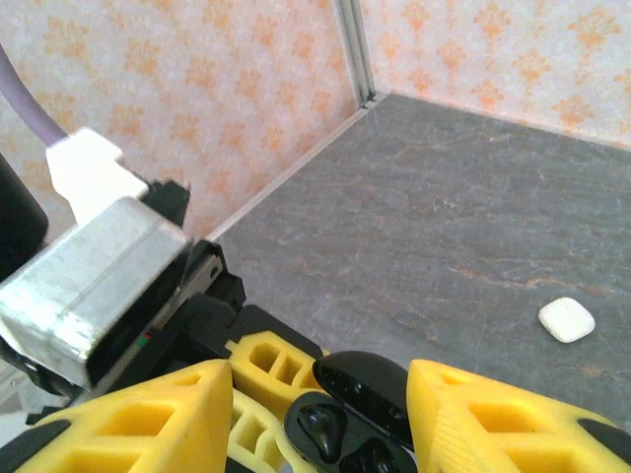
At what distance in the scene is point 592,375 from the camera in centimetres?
38.7

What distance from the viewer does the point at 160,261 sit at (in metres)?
0.10

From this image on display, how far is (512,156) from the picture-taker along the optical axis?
2.019 ft

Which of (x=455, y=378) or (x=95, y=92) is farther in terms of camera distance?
(x=95, y=92)

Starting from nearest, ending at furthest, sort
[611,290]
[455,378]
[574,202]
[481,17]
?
[455,378], [611,290], [574,202], [481,17]

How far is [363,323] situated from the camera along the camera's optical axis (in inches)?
19.57

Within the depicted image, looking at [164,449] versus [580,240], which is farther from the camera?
[580,240]

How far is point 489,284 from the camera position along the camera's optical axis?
483 mm

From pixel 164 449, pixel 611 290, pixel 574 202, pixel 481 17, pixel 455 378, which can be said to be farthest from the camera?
pixel 481 17

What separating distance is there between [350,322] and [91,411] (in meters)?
0.45

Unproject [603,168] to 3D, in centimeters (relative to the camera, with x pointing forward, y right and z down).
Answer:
(55.0, 41.0, -9.3)

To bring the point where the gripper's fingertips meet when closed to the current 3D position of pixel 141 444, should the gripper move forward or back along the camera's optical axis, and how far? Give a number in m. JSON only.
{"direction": "back", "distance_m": 0.036}

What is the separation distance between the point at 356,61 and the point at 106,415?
2.862 feet

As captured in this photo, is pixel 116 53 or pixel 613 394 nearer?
pixel 613 394

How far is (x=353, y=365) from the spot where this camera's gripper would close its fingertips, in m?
0.04

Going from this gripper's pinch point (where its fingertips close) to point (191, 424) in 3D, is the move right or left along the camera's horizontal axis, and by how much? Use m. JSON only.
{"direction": "left", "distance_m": 0.022}

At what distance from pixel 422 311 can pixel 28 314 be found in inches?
17.81

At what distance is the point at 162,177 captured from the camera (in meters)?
0.67

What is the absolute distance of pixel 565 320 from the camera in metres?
0.41

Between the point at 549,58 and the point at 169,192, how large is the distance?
0.64 meters

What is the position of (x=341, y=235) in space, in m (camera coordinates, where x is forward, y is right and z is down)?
(0.607, 0.035, 0.003)

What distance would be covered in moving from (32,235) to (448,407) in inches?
6.74

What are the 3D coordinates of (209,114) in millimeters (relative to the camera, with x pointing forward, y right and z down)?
(676, -194, -209)

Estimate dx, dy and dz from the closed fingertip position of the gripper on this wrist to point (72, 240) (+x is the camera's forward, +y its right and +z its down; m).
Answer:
(0.001, -0.061, -0.033)

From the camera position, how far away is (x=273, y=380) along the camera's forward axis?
145 mm

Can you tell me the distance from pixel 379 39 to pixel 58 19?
1.813ft

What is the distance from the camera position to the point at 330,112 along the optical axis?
2.837ft
